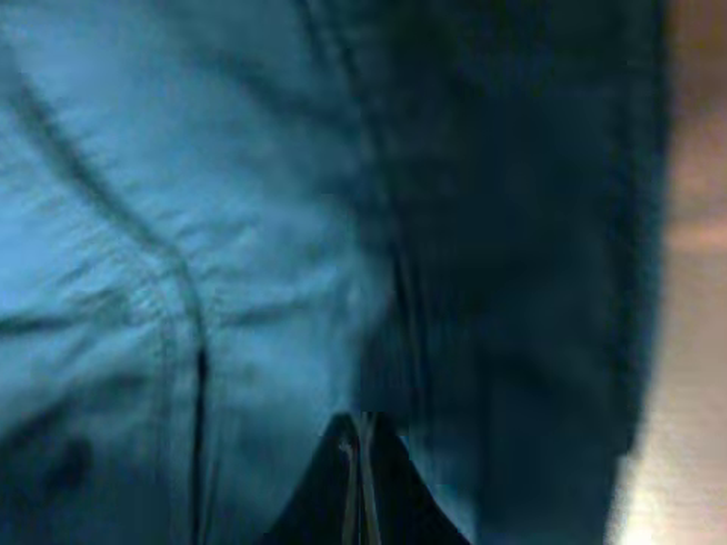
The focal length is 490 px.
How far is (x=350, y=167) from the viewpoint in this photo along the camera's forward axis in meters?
0.120

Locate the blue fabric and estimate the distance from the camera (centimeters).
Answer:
[103,199], 14.0 centimeters

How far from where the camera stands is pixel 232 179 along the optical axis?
0.129 metres

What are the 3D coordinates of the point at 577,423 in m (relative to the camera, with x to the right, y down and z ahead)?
(0.060, 0.042, 0.137)

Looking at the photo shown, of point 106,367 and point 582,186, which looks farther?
point 106,367

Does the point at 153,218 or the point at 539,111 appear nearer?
the point at 539,111

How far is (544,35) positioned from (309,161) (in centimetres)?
5.9

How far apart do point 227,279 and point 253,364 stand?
2.9cm

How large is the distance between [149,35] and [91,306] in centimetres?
8.9

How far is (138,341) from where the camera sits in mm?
159

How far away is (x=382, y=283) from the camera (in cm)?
13.2

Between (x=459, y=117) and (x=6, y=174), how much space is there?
0.133 metres

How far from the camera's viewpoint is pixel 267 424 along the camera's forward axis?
16.1 centimetres

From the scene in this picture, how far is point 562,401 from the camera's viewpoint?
0.444ft

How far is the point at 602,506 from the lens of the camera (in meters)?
0.149

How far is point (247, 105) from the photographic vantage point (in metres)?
0.119

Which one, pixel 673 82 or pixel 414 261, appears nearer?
pixel 673 82

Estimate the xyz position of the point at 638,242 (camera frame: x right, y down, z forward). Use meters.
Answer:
(0.062, -0.007, 0.111)
